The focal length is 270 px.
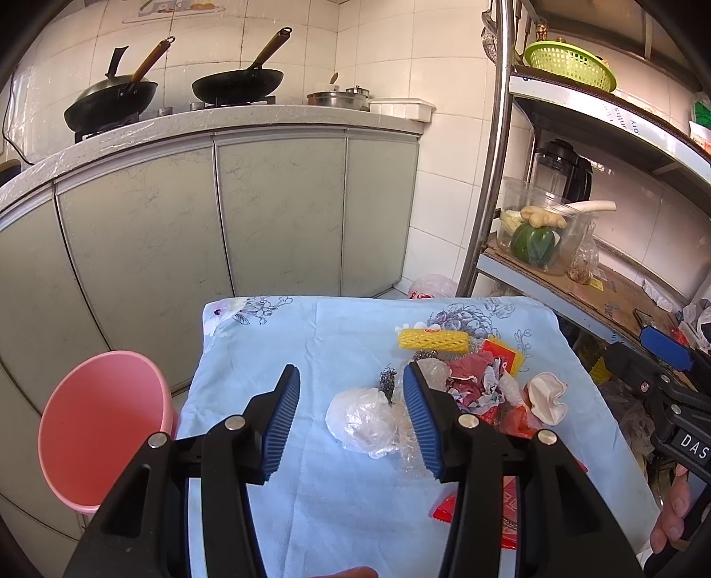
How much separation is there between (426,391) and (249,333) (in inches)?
11.06

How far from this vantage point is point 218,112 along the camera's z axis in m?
0.44

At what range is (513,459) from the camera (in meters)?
0.06

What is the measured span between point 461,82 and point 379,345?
0.97 metres

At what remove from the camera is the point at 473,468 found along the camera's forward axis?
57 millimetres

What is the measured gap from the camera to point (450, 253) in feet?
3.44

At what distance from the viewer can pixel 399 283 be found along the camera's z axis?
1303mm

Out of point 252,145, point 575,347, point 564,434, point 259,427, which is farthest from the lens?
point 575,347

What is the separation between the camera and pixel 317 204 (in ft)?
2.53

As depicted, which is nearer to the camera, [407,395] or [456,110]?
[407,395]

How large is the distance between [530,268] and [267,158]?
2.140 ft

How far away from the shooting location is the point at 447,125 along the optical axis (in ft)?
2.66

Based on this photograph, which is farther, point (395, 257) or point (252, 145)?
point (395, 257)

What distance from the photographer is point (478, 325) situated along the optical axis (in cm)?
37.0

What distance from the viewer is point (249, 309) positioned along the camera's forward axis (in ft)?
1.15

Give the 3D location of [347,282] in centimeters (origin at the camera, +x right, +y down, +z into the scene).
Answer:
(-1.9, -7.2, 103.7)

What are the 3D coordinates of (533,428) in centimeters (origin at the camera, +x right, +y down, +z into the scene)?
(16.4, 11.5, 19.0)

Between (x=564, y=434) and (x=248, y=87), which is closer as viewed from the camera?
(x=564, y=434)

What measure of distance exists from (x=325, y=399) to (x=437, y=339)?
0.14m

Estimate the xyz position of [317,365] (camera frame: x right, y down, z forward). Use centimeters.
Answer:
(-3.9, 7.1, 30.1)

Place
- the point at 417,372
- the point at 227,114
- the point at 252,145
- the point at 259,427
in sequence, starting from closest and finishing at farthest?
the point at 259,427 → the point at 417,372 → the point at 227,114 → the point at 252,145

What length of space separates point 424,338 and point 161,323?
0.65m

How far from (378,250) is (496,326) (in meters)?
0.75
